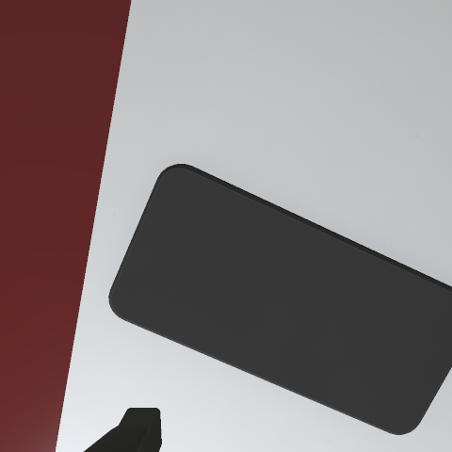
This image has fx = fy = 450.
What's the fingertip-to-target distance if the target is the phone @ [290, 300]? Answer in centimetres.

8.9 cm

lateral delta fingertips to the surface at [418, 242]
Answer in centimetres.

Right 4.7 cm

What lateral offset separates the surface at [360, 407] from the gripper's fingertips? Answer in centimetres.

Right 2.1 cm

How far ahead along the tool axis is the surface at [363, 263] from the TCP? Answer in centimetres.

8.8 cm

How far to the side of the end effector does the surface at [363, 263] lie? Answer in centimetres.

Right 2.0 cm

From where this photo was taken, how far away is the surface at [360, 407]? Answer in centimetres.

21.6 cm

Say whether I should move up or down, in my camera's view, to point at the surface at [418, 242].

Up

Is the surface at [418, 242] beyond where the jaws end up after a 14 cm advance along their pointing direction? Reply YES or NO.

NO

